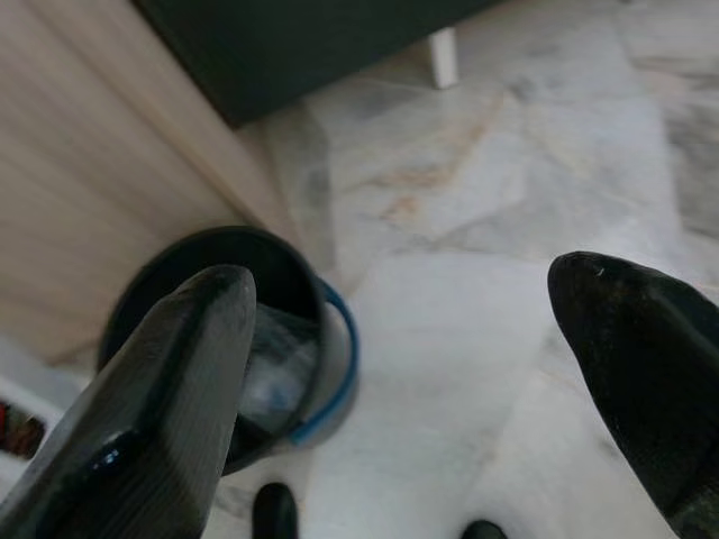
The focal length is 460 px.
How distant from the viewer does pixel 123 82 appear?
0.424 meters

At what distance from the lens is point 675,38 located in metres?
0.848

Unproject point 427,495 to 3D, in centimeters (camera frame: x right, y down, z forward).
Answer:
(10.0, 33.1, 65.1)

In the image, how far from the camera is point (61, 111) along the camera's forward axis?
0.424m

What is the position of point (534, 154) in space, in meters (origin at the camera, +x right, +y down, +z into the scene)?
(0.322, -0.200, 0.830)

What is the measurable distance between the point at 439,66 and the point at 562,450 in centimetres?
69.0

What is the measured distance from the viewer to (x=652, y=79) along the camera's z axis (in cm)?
83.5

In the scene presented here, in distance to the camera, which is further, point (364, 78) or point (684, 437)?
point (364, 78)

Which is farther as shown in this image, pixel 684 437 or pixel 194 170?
pixel 194 170

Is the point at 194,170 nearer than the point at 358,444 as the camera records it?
Yes

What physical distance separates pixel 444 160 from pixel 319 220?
0.263m

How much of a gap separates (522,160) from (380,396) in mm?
491

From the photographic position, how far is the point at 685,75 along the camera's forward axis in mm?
826

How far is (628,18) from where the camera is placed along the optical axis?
34.58 inches

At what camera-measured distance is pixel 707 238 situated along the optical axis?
0.724 metres

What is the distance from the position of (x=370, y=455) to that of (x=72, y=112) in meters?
0.580

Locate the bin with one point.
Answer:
[281,281]

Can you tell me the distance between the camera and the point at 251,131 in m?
0.868
